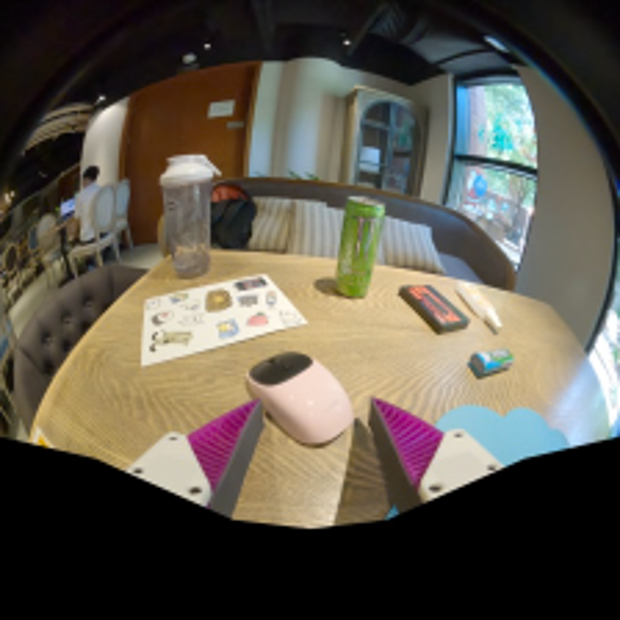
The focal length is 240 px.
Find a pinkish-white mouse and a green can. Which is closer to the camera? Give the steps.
Pinkish-white mouse: pixel (303, 397), depth ≈ 18.6 cm
Green can: pixel (363, 228), depth ≈ 31.9 cm
Compare the depths: 18.6 < 31.9
Closer to the camera: pinkish-white mouse
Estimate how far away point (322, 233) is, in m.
1.07
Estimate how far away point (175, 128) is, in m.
1.96
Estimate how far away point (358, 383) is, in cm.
23.9
